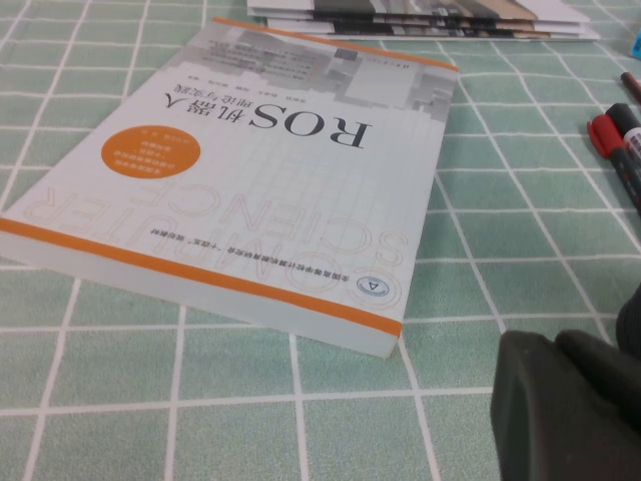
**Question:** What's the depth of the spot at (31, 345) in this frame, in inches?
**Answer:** 10.0 inches

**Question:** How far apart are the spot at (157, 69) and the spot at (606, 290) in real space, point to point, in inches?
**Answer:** 12.9 inches

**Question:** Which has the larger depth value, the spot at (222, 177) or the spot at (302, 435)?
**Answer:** The spot at (222, 177)

